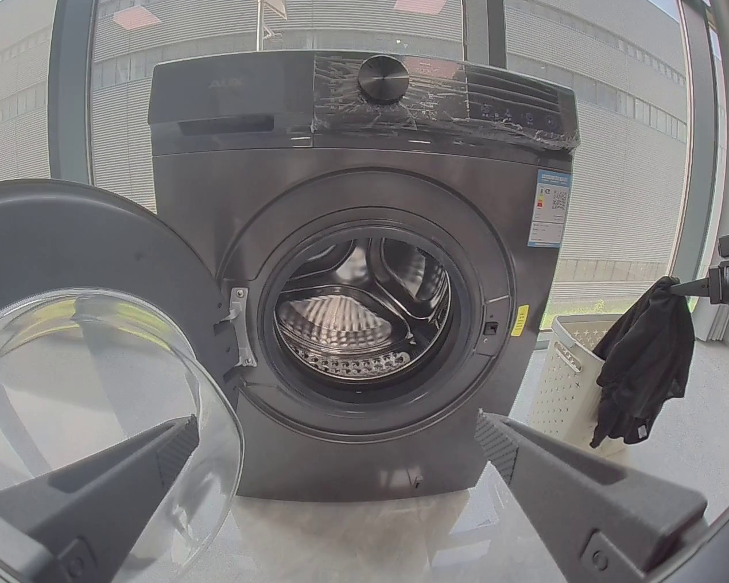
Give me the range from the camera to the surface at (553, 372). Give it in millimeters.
733 millimeters.

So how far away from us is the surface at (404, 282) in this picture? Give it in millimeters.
728 millimeters.

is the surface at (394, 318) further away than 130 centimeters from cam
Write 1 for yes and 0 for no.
0

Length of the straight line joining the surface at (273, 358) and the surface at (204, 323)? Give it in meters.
0.144 meters.

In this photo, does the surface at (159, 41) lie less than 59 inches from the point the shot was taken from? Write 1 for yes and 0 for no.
1

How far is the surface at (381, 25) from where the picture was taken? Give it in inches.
31.1 inches.

